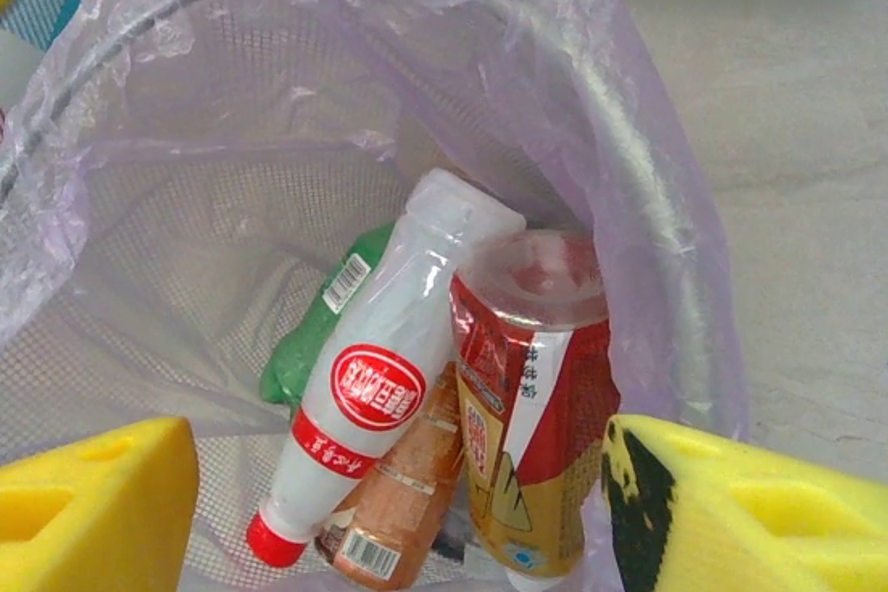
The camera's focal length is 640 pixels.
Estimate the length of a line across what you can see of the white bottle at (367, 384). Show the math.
Real size: about 20.3 cm
Edge pixels: (267, 561), (479, 190)
Size in the image = sqrt((479 - 267)^2 + (561 - 190)^2) = 427 px
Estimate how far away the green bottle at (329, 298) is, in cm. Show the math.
Real size: about 10.8 cm
Edge pixels: (272, 403), (367, 232)
Size in the image = sqrt((367 - 272)^2 + (403 - 232)^2) = 196 px
Depth = focal length * real size / size in the image = 640 * 10.8 / 196 = 35.3 cm
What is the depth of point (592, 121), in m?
0.13
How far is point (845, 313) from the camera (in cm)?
33.4
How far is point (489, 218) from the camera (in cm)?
27.5
